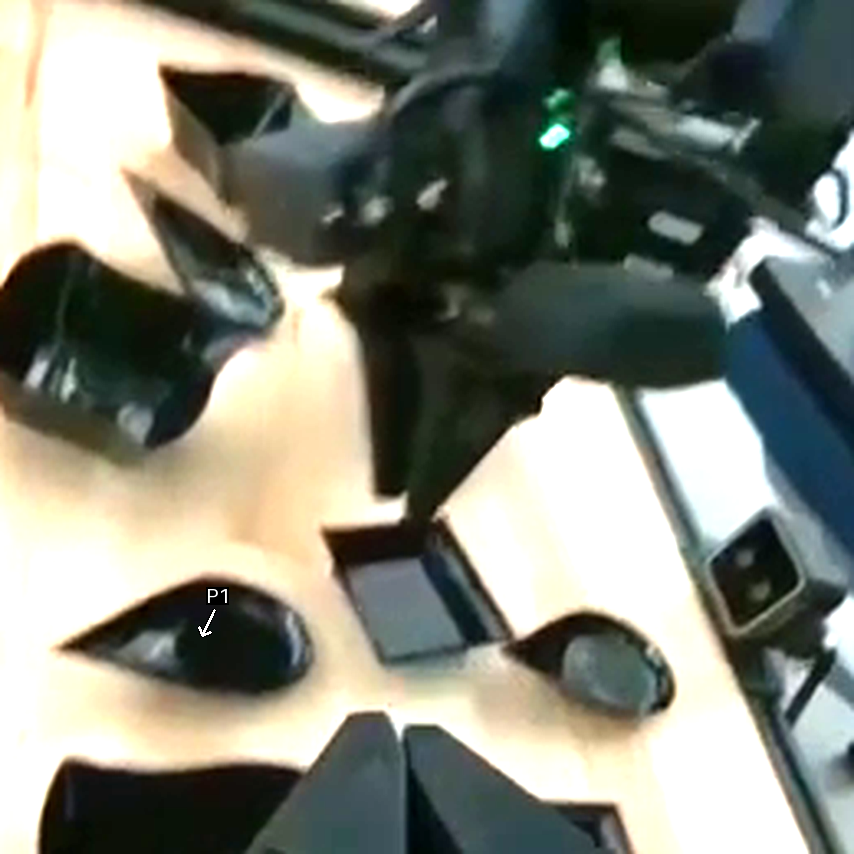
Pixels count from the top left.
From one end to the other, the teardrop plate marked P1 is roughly 66 mm.
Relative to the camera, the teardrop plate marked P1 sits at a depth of 357 mm.
